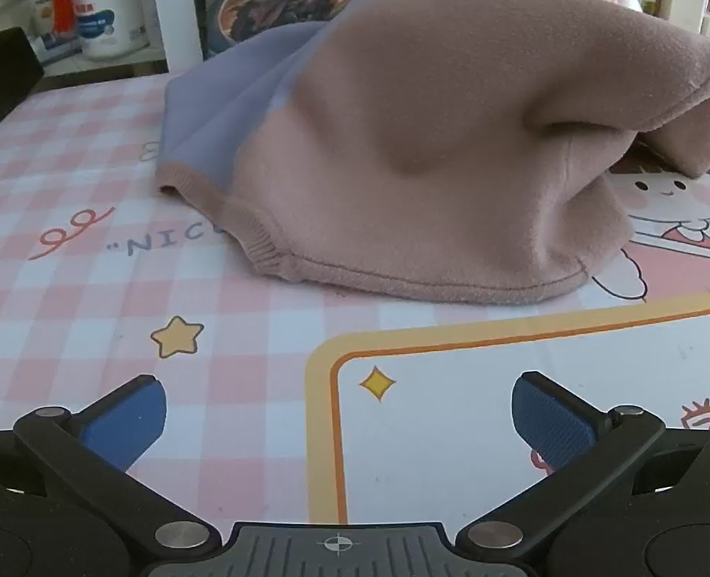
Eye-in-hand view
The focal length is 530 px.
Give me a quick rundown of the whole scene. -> A brownish-pink and lavender-blue piece of clothing lies crumpled on a table covered in a pink and white checked print with cartoon drawings. Two black gripper fingers with blue pads are open in the foreground. A shelf with a white bottle and other items is partly visible at the back.
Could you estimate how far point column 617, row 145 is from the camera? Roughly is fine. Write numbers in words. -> twenty-nine centimetres
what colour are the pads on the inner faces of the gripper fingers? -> The finger pads are blue.
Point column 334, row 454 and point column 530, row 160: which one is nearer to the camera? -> point column 334, row 454
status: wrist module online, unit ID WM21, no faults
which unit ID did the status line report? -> The reported unit ID is WM21.
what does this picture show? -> It shows an open gripper facing a crumpled two-tone garment on a checked, cartoon-printed table cover.
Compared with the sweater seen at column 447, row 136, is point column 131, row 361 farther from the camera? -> no
